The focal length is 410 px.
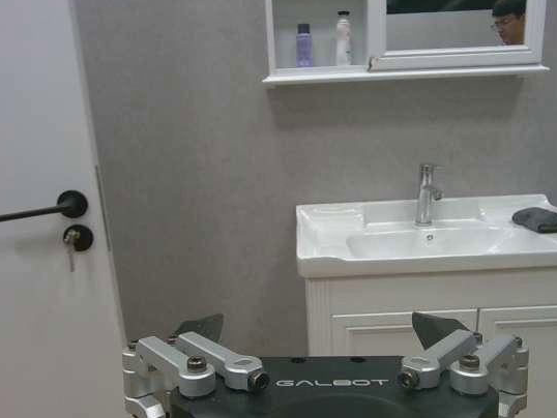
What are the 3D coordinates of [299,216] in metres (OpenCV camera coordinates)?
(0.066, 0.024, 1.258)

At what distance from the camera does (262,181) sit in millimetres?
1311

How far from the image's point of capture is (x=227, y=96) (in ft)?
4.159

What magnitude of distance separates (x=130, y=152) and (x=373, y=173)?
76.8 cm

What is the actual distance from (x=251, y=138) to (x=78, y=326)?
73.0 centimetres

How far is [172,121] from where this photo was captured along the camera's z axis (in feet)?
4.230

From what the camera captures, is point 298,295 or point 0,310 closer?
point 0,310

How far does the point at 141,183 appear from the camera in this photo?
1330 mm

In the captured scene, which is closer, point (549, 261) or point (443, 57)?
point (549, 261)

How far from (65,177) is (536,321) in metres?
1.024

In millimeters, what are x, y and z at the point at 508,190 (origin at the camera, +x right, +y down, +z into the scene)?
(746, -59, 1285)

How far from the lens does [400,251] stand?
1.011 meters

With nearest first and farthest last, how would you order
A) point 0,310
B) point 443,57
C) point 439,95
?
1. point 0,310
2. point 443,57
3. point 439,95

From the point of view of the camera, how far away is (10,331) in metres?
0.788

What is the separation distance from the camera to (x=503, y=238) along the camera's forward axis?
3.791 ft

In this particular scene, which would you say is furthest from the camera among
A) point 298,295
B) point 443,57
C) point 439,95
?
point 298,295

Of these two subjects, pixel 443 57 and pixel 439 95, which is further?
pixel 439 95

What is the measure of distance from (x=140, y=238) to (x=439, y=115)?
1036 millimetres

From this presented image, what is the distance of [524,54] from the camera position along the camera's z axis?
109.9cm

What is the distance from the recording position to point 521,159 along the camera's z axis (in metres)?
1.265

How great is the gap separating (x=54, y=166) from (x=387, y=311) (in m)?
0.727

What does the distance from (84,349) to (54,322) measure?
78 mm

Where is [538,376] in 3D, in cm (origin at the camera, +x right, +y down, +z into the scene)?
(61.1, 39.2, 90.5)
